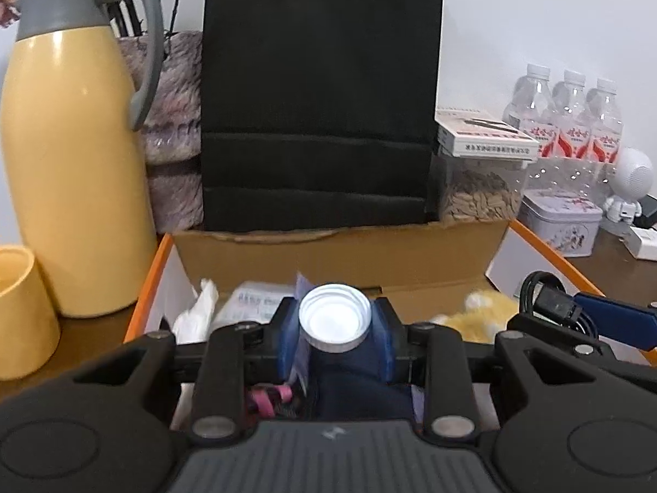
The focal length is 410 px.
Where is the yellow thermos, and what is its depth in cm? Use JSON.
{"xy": [72, 168], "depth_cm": 27.5}
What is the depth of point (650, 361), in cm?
19.6
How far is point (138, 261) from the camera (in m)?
0.35
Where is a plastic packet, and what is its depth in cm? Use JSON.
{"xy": [250, 304], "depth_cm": 27.6}
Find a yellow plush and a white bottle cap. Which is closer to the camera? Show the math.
Yellow plush: pixel (482, 312), depth ≈ 25.7 cm
White bottle cap: pixel (335, 318), depth ≈ 14.1 cm
Depths: 14.1 < 25.7
Closer to the camera: white bottle cap
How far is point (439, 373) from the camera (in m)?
0.08
